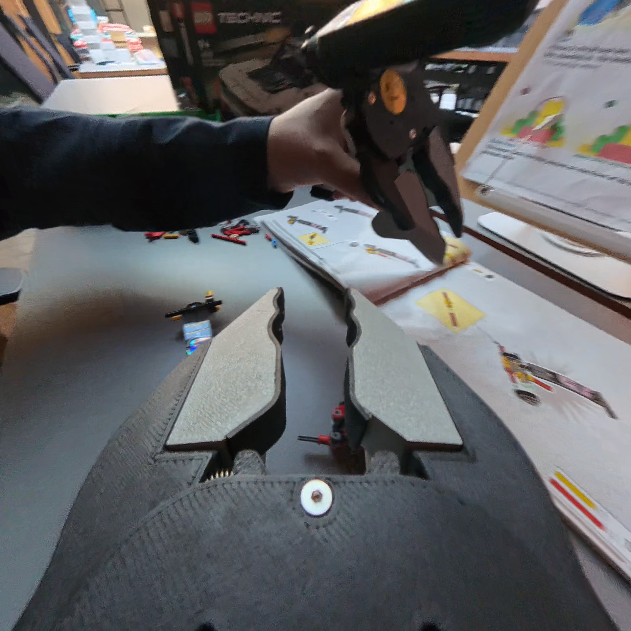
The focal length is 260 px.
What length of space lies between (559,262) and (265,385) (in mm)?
445

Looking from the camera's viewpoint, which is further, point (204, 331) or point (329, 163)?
point (204, 331)

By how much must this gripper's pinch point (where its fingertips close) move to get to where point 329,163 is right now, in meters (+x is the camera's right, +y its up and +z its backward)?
(0.011, 0.106, -0.057)

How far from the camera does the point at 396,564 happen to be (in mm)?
42

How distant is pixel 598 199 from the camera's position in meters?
0.28

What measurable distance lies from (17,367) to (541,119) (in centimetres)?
61.4

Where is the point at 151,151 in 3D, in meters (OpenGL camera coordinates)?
(-0.143, 0.143, -0.231)

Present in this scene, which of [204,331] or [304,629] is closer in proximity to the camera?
[304,629]

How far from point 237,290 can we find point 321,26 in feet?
1.83

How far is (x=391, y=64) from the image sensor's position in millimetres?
149

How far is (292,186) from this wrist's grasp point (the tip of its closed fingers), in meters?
0.14

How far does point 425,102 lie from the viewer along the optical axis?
0.648 ft

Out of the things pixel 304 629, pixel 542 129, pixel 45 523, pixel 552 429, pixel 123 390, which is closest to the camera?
pixel 304 629

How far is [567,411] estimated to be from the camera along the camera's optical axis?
21.4 centimetres

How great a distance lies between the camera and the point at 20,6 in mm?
3143

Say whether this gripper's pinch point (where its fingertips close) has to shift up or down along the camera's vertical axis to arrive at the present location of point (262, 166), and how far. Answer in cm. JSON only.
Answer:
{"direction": "up", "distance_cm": 11.6}

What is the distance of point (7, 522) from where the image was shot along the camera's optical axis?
17.0 centimetres

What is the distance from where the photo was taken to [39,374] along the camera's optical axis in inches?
9.62

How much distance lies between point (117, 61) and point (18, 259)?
2.80 meters

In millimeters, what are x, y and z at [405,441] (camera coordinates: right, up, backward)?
(21, -30, -63)

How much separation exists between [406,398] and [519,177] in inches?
15.11

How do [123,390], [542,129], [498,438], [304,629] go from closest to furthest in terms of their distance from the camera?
1. [304,629]
2. [498,438]
3. [123,390]
4. [542,129]

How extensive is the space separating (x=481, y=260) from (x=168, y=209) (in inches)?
15.25

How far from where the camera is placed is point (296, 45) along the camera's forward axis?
52.5 centimetres

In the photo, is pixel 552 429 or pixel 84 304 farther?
pixel 84 304

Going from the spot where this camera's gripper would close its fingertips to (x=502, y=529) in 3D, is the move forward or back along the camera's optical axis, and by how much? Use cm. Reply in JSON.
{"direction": "back", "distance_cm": 10.7}

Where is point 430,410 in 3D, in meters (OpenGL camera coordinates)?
(0.031, -0.026, -0.071)
